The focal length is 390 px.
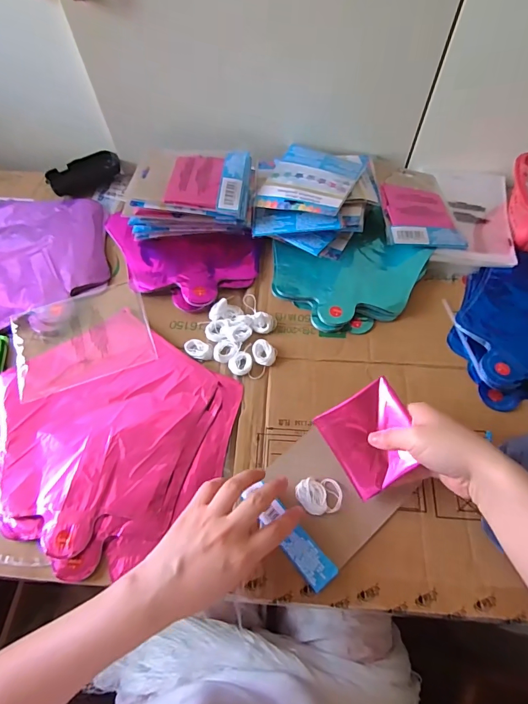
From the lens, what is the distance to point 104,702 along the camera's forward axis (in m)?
0.474

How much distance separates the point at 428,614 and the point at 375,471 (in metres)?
0.131

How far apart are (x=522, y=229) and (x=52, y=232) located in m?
0.660

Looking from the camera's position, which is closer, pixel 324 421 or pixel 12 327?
pixel 324 421

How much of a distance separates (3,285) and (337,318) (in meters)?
0.440

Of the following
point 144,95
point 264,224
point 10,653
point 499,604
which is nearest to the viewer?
point 10,653

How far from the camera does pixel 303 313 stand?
50.3cm

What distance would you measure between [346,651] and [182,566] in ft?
0.915

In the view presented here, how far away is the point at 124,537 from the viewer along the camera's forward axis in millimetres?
377

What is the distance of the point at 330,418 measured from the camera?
15.84 inches

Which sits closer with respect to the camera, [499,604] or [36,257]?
[499,604]

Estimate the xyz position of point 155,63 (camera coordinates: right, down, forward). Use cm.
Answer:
(-15.9, -42.2, 57.4)

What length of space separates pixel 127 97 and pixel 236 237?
0.274m

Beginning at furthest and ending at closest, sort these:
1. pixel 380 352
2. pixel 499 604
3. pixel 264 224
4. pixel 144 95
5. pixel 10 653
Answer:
1. pixel 144 95
2. pixel 264 224
3. pixel 380 352
4. pixel 499 604
5. pixel 10 653

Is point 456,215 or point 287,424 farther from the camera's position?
point 456,215

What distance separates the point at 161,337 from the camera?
476 millimetres

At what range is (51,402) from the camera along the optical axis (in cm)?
44.3

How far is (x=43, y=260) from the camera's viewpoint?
538 mm

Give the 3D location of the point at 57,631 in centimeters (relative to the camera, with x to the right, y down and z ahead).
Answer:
(-15.6, 21.1, 29.6)

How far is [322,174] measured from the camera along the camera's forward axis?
0.550 m

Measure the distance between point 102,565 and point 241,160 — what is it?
1.684 feet

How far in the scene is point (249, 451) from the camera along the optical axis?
421 millimetres

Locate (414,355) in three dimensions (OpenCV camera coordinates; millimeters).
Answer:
(181, 4, 471)
